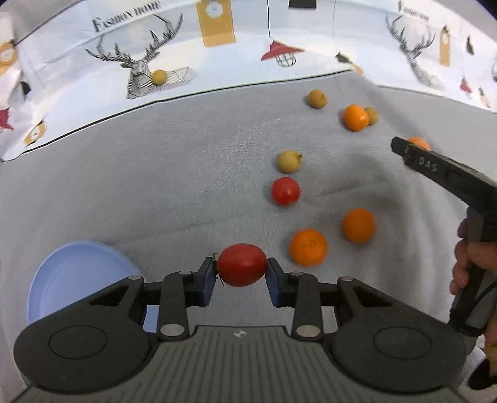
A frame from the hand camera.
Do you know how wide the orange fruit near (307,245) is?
Approximately 3.7 centimeters.
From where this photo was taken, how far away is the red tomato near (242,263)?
Approximately 13.0 centimeters.
